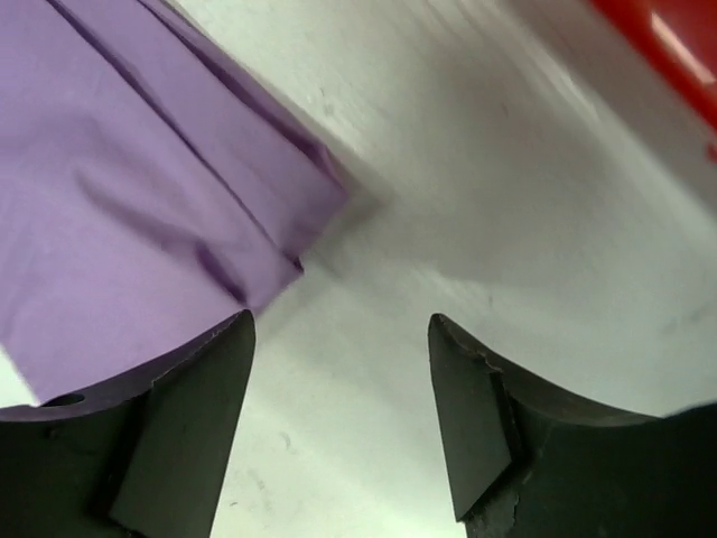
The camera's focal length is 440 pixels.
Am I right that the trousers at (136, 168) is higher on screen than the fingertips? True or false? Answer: true
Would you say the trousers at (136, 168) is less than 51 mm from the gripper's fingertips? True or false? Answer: false
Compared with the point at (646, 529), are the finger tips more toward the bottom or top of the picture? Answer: top
